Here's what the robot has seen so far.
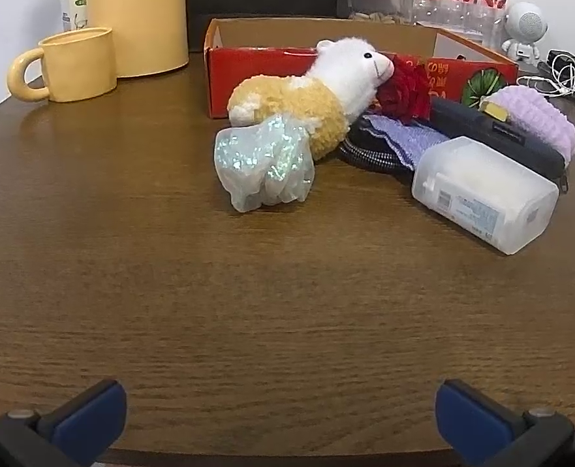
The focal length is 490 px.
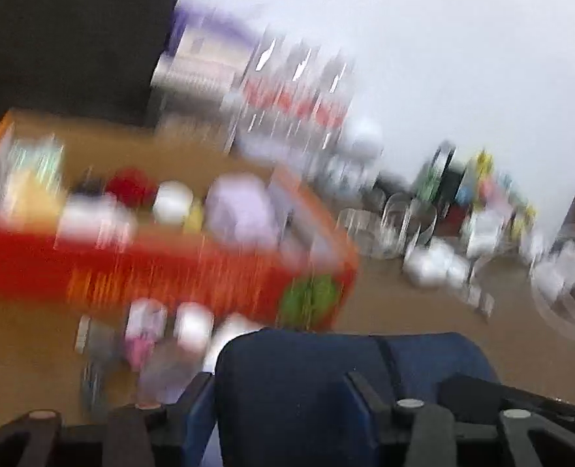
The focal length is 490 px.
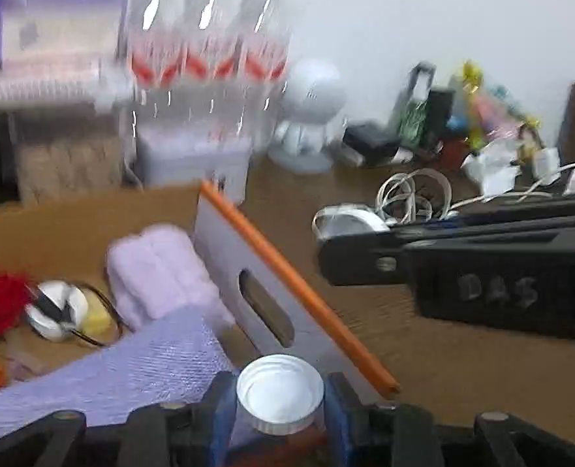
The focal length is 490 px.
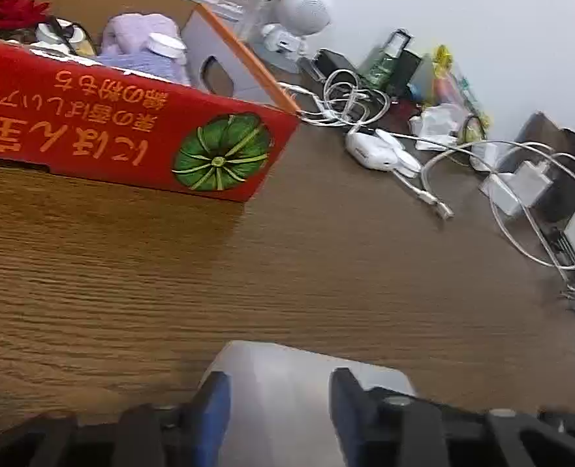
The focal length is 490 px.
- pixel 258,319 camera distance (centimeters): 24.1
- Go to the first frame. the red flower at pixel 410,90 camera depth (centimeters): 41.1
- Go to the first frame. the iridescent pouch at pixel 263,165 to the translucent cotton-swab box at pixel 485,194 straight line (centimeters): 13.5
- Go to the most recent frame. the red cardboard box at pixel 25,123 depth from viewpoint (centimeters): 20.8
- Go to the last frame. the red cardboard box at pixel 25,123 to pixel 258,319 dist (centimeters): 15.2
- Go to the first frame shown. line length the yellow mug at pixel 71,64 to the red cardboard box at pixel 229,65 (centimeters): 21.7
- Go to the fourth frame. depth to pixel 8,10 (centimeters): 30.0
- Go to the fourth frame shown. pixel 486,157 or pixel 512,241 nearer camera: pixel 512,241
